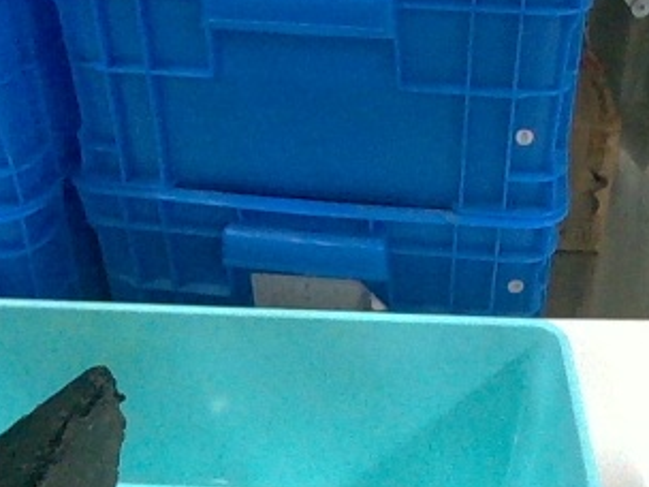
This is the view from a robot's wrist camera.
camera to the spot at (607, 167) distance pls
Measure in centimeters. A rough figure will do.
94 centimeters
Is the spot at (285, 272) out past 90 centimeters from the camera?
no
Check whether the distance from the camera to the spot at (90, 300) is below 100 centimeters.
yes
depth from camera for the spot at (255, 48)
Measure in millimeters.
486 millimeters
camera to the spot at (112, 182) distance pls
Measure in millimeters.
552 millimeters
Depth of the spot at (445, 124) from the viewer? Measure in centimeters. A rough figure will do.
49 centimeters
